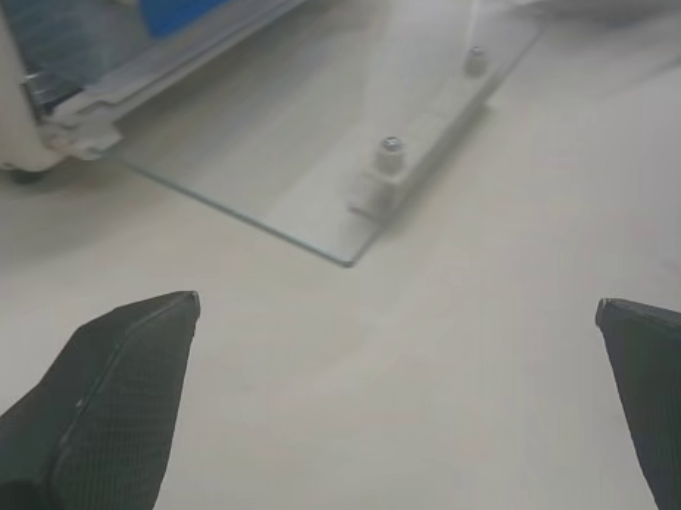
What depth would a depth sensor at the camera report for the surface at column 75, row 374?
about 67 millimetres
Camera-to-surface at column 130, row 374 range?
about 72 millimetres
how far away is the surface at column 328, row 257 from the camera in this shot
about 235 millimetres
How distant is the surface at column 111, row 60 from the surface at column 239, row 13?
about 86 millimetres
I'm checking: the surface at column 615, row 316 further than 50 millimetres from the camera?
yes
